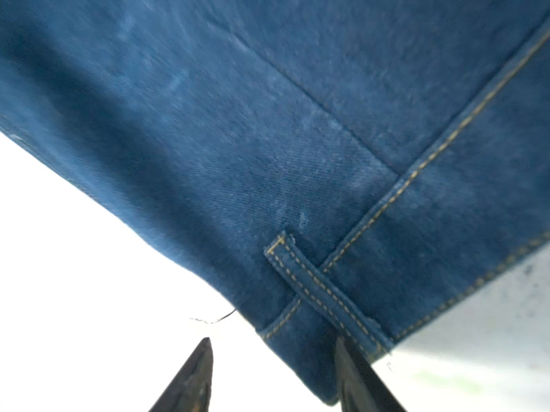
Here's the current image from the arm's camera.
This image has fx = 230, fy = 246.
At what distance from the camera does the spot at pixel 441,346 appear? Answer in cm. Digits only.
11
What depth would a depth sensor at the camera report for the spot at pixel 247,258? Answer in cm. Digits only.
11
What's nearer the camera in this picture, the spot at pixel 253,343 or the spot at pixel 96,342?
spot at pixel 253,343
